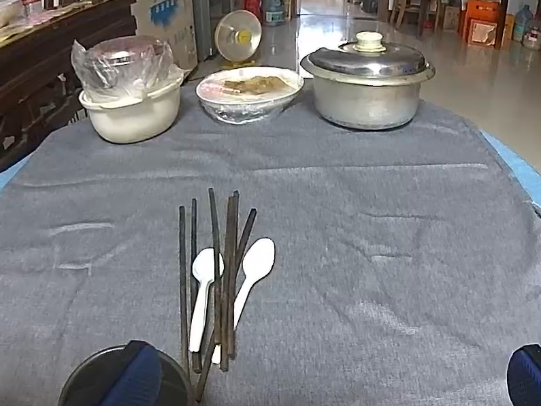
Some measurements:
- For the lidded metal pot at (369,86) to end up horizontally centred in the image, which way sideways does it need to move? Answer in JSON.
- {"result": "left"}
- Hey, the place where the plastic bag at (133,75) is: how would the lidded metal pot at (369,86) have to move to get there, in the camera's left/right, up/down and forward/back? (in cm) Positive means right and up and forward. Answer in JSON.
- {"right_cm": -35.2, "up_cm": 2.0, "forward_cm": -4.1}
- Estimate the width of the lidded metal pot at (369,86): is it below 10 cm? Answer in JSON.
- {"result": false}
